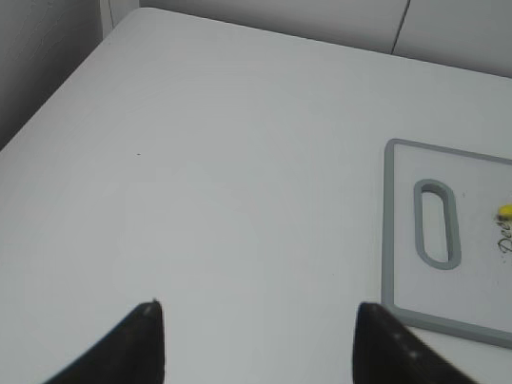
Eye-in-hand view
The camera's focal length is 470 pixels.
Question: Need to know: does aligning with the board at x=388, y=229 require a leftward move of the jaws? Format: JSON
Answer: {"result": false}

Question: How far must you still advance to be level with the board at x=388, y=229, in mm? Format: JSON
Answer: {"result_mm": 309}

